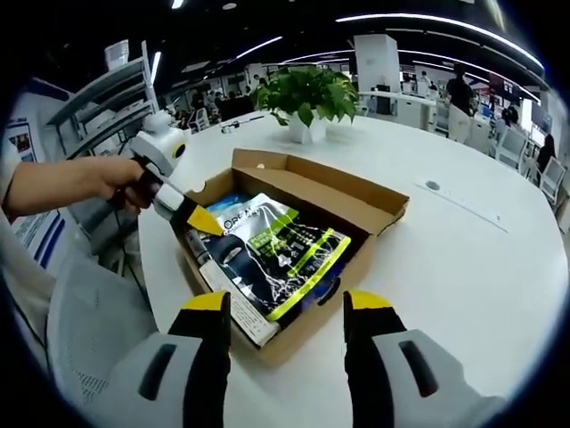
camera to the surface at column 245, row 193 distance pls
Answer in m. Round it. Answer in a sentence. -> The estimated depth of the surface at column 245, row 193 from the camera is 0.35 meters.
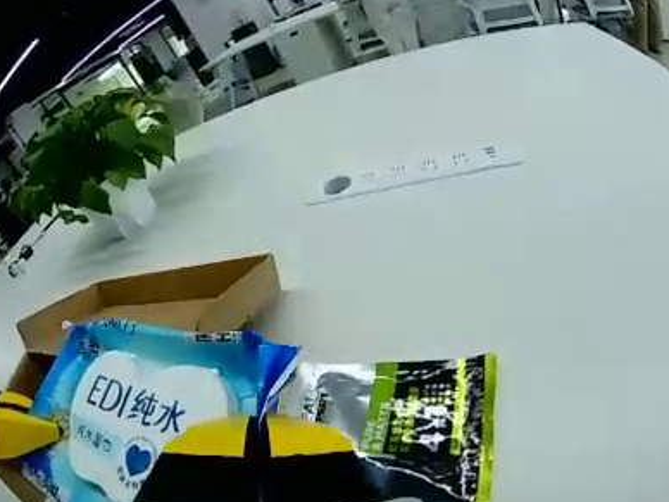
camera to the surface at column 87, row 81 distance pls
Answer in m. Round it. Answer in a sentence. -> The estimated depth of the surface at column 87, row 81 from the camera is 4.58 meters.
